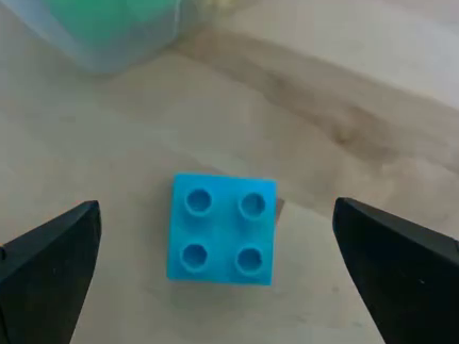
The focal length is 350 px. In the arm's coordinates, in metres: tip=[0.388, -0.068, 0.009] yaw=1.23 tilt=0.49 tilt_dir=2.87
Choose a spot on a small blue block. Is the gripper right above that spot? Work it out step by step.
Small blue block: at (222, 229)
Going straight down, the gripper lands at: (226, 221)
Gap right in the image ~ -0.001 m
Gap up in the image ~ -0.003 m
Image right, in the arm's axes = (cos(yaw), sin(yaw)) = (cos(1.23), sin(1.23)) = (0.334, 0.942)
Image up, in the arm's axes = (-sin(yaw), cos(yaw)) = (-0.942, 0.334)
Move = gap right * image right + gap up * image up = -0.001 * (0.334, 0.942) + (-0.003) * (-0.942, 0.334) = (0.002, -0.002) m
New position = tip + move = (0.388, -0.068) + (0.002, -0.002) = (0.390, -0.070) m
Length of the move = sqrt(0.002**2 + (-0.002)**2) = 0.003 m
Lined up (within 0.02 m)? 0.003 < 0.02, so yes
